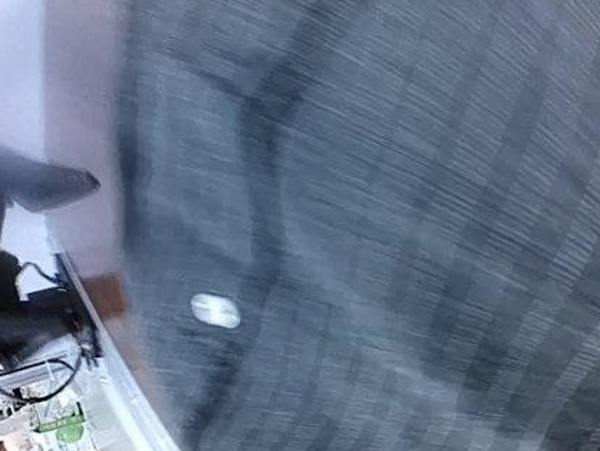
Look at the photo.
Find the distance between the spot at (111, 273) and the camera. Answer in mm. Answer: ~415 mm
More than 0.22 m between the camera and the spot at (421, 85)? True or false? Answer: false
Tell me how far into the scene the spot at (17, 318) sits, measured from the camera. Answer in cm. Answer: ~23.1 cm
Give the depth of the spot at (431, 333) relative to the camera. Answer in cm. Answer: ~11.0 cm
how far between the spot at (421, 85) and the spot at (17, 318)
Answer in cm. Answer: ~23.5 cm
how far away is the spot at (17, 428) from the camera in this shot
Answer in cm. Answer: ~125.9 cm
